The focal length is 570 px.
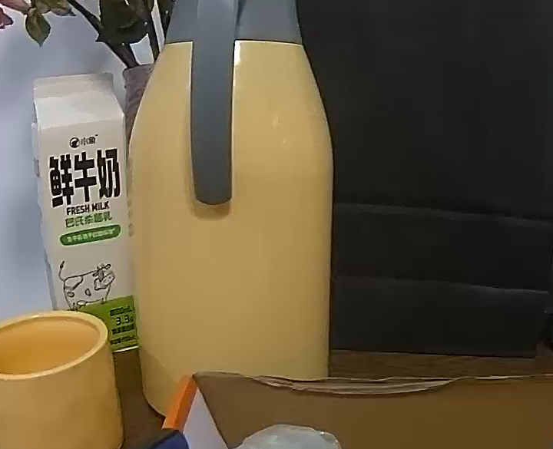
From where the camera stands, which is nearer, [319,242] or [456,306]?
[319,242]

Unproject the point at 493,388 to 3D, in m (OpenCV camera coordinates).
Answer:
(0.121, 0.092, 0.297)

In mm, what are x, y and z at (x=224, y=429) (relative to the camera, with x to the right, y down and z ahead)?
(-32, 115, 311)

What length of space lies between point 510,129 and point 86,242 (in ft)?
1.150

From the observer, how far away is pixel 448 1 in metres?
0.424

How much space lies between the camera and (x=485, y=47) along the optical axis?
0.422 m

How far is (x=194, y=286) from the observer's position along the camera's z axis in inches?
13.44

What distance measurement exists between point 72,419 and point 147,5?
0.323 m

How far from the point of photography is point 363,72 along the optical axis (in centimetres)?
45.4

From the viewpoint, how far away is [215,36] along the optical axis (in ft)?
0.899

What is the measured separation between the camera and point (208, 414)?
305 mm

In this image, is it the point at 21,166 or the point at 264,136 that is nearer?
the point at 264,136

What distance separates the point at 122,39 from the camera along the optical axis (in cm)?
45.9

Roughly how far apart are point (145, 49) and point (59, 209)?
166 mm

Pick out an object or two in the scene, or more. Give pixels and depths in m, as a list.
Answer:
- yellow thermos jug (238,209): 0.329 m
- black paper bag (444,163): 0.450 m
- milk carton (83,209): 0.441 m
- open cardboard box (451,414): 0.303 m
- yellow mug (44,393): 0.294 m

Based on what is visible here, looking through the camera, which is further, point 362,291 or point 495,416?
point 362,291

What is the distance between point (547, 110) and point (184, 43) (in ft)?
0.924

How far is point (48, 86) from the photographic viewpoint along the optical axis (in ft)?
1.440
